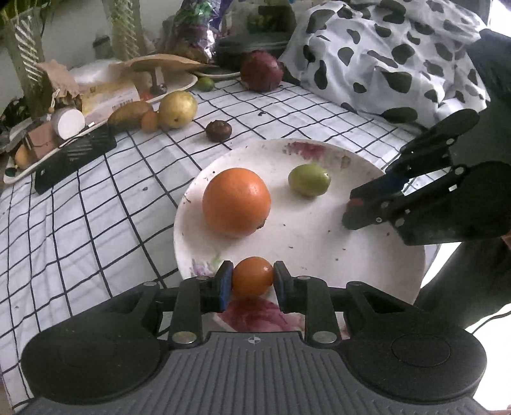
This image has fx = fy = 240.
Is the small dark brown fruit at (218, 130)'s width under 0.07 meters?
Yes
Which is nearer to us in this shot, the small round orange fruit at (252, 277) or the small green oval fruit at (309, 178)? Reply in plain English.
the small round orange fruit
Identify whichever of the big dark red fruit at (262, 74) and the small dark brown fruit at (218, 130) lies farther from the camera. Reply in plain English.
The big dark red fruit is further away.
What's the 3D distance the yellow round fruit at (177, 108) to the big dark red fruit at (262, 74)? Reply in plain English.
~0.167 meters
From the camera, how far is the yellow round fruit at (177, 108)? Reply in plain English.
The camera is 0.276 meters from the yellow round fruit at (177, 108).
